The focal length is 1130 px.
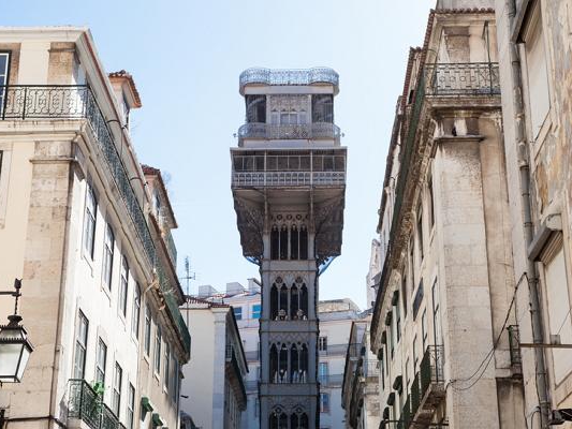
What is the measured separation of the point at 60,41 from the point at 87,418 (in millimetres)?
7519

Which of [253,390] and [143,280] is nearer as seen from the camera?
[143,280]

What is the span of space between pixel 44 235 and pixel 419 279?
31.1 ft

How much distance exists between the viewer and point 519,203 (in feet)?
46.7

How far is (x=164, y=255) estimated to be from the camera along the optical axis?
33.6m

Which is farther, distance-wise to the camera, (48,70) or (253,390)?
(253,390)

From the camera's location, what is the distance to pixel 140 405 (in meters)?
29.4

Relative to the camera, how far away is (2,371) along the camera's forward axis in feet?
39.8

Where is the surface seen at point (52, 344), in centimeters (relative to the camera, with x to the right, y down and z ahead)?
(-425, 237, 2042)

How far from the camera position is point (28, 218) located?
21.3 m

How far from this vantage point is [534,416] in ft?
44.7

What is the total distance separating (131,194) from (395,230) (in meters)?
7.18

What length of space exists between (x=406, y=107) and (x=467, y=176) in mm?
7621

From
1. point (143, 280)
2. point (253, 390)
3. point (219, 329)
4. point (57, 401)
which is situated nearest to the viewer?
point (57, 401)

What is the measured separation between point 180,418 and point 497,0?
97.7ft

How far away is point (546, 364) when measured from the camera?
13.2 m

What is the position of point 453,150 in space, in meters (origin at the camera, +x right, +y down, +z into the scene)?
(3.34, -1.27, 22.51)

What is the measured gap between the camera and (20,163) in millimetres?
21569

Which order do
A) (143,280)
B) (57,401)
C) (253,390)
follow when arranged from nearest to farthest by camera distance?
(57,401)
(143,280)
(253,390)

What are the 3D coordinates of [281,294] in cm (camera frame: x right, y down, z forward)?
(-24, 448, 6313)

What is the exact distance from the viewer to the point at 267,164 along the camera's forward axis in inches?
2458

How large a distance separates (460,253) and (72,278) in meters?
7.46

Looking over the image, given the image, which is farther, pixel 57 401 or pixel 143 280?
pixel 143 280
